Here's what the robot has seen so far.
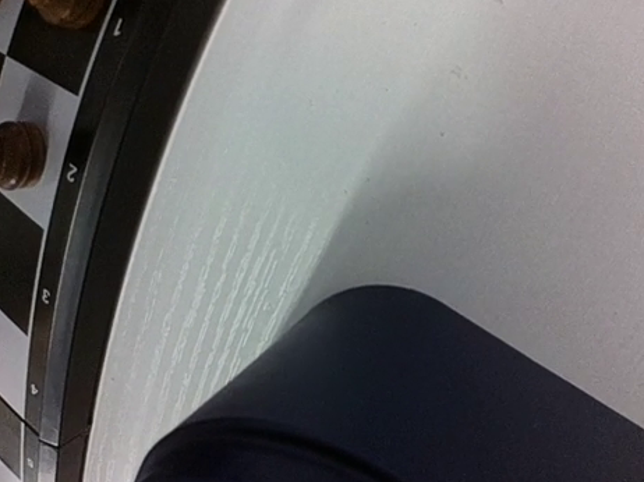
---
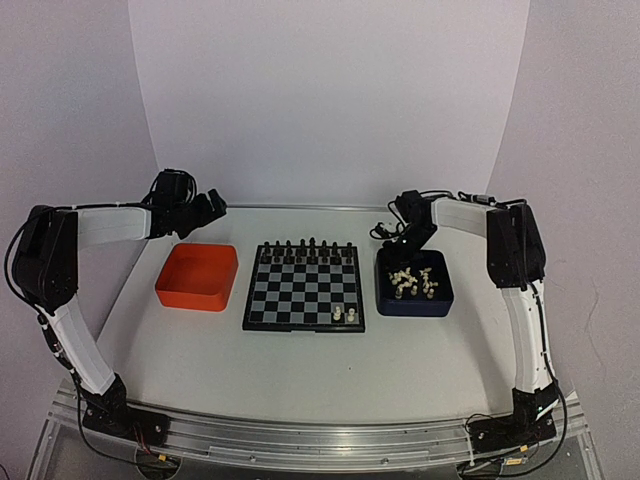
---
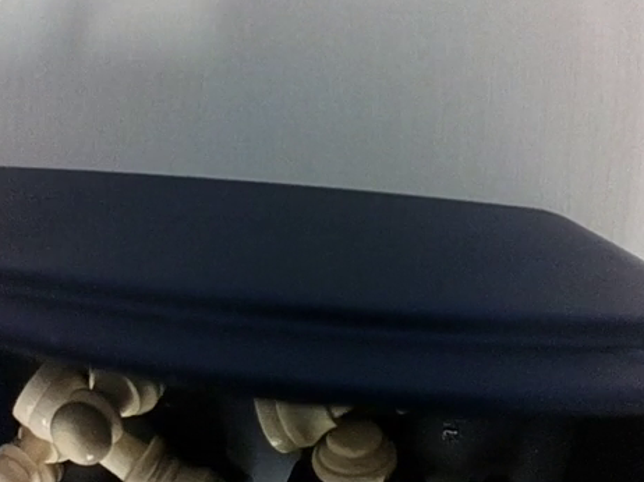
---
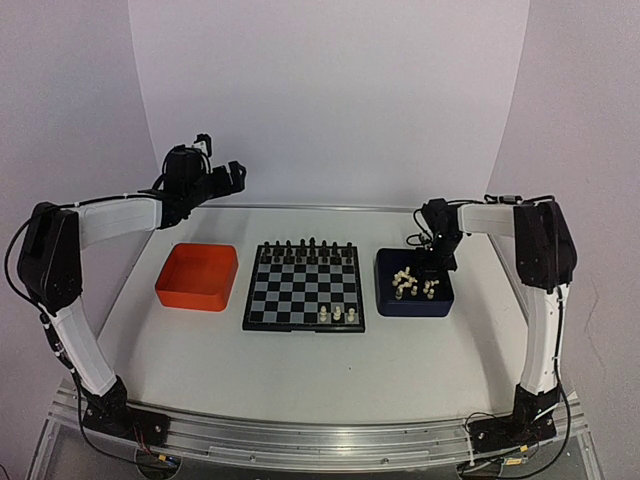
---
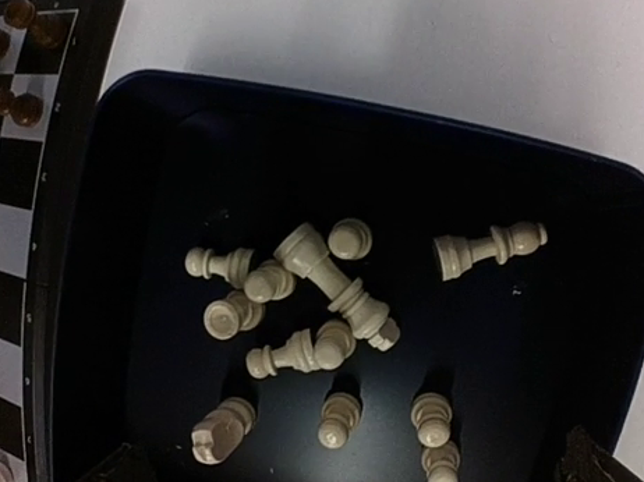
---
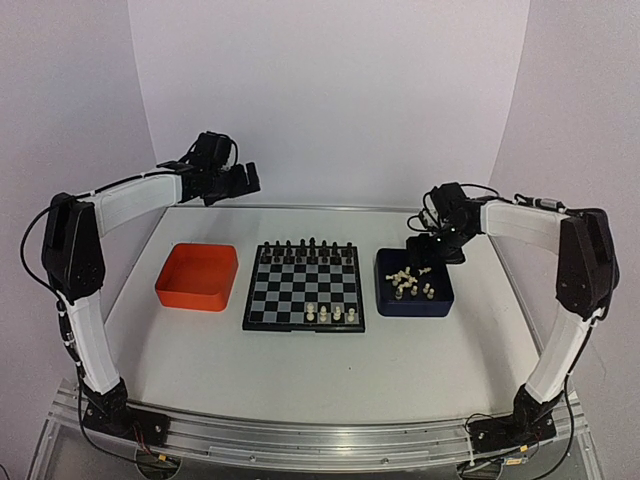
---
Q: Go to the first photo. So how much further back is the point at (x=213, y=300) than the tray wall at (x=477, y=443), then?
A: 4.7cm
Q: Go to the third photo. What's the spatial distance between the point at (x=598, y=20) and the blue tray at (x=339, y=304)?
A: 7.6cm
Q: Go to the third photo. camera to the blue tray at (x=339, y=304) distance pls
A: 3.2cm
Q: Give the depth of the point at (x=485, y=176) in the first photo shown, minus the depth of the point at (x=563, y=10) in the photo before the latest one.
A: -8.9cm
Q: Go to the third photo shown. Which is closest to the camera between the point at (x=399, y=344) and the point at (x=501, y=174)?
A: the point at (x=399, y=344)
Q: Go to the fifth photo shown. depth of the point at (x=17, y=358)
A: 19.6cm
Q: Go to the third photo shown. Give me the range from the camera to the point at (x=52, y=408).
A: 8.3cm
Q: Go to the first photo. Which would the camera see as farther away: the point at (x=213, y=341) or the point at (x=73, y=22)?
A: the point at (x=213, y=341)
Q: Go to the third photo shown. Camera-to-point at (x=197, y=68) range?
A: 8.0cm
